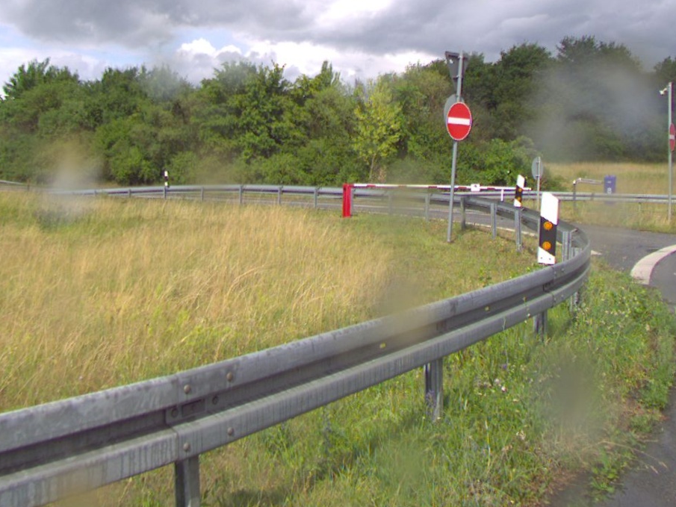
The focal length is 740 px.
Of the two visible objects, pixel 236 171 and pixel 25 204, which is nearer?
pixel 25 204

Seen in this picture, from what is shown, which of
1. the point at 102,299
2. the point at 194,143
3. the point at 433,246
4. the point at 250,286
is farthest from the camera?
the point at 194,143

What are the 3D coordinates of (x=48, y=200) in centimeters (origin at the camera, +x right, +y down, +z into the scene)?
(-1147, -195, 2833)

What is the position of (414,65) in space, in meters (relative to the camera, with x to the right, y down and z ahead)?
(5.21, -12.28, 50.27)

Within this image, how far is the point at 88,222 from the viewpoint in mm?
22402

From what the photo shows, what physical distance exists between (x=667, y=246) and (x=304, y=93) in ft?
124

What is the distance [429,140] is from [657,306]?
40345mm

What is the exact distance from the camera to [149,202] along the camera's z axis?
27893 mm

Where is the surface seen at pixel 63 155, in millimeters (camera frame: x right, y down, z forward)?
(-20559, -6949, 53272)

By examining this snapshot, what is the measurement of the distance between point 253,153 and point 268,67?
563 centimetres

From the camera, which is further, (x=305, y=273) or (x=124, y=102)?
(x=124, y=102)

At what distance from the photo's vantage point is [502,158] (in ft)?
149

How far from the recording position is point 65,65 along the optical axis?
73065 millimetres

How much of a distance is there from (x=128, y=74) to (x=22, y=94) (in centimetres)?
1161

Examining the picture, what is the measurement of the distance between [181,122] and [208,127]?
2582mm

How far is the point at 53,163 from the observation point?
173 ft

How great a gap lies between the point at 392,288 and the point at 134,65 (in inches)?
2240

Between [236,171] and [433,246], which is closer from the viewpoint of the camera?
[433,246]

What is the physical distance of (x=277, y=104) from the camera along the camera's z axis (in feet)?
157

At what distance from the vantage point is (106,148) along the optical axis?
171ft

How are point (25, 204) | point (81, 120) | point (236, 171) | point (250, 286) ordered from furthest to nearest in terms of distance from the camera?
point (81, 120)
point (236, 171)
point (25, 204)
point (250, 286)

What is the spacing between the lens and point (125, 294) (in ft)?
31.9

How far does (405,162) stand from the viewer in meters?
45.1
